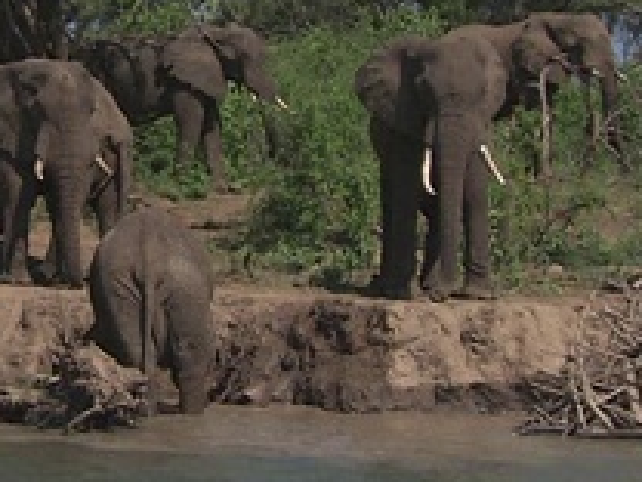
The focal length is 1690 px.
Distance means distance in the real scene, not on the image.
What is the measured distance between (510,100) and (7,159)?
4731 mm

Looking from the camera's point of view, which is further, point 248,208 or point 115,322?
point 248,208

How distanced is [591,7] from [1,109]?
23.1 meters

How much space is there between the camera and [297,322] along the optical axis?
44.9 feet

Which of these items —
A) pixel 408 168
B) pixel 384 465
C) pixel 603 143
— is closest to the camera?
pixel 384 465

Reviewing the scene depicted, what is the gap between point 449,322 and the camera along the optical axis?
13.6m

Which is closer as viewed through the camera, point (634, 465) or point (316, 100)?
point (634, 465)

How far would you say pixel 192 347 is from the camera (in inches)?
489

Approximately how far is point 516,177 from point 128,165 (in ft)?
12.2

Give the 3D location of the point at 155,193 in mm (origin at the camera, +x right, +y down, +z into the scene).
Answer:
(-1974, -568, 20301)

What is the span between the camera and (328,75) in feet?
78.4

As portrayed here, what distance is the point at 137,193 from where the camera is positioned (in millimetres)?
20127

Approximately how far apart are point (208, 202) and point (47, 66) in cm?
498

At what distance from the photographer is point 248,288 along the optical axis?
50.3 feet

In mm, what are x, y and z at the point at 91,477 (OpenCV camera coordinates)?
(-1347, 1390, 9951)

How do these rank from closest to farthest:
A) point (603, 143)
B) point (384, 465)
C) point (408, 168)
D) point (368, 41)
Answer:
1. point (384, 465)
2. point (408, 168)
3. point (603, 143)
4. point (368, 41)

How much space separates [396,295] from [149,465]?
442 cm

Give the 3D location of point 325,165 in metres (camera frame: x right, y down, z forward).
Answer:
(0.04, -0.74, 16.70)

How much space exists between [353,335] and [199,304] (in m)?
1.61

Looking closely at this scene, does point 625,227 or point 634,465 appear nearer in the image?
point 634,465

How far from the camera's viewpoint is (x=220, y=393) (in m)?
13.4

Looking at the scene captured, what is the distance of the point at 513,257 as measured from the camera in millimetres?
15516

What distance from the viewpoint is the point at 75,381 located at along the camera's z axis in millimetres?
11552
